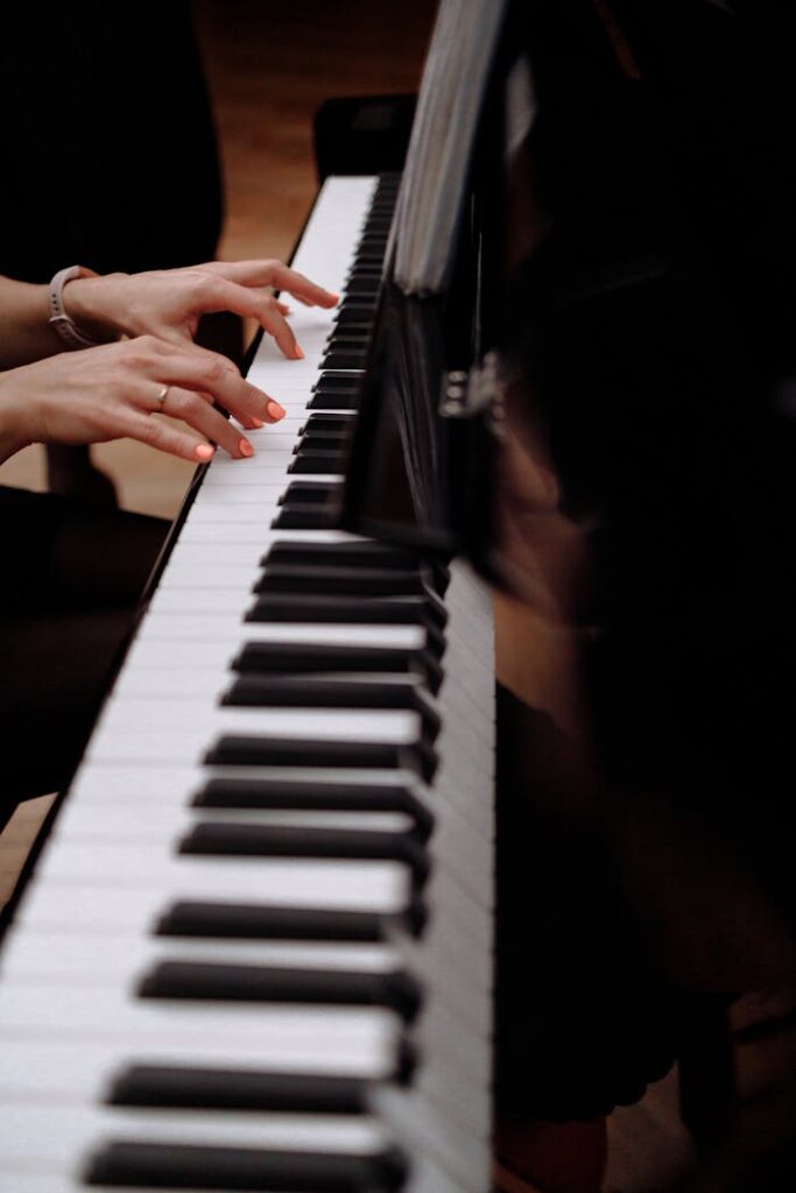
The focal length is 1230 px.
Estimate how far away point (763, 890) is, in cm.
54.8
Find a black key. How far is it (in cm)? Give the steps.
Location: (282, 986)
Opposite edges: (143, 979), (420, 993)
Span in pixels = sqrt((420 - 143)**2 + (993 - 979)**2) = 277 px
Physical span ~ 9.5 cm
Depth = focal length * physical span / span in pixels = 1230 * 9.5 / 277 = 42.2 cm
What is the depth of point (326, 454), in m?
0.599
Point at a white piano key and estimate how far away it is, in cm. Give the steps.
Location: (157, 899)
Opposite edges: (18, 910), (404, 893)
Span in pixels = sqrt((404 - 18)**2 + (910 - 893)**2) = 386 px
Physical span ~ 13.8 cm
Depth = focal length * physical span / span in pixels = 1230 * 13.8 / 386 = 44.0 cm
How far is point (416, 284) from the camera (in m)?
0.573
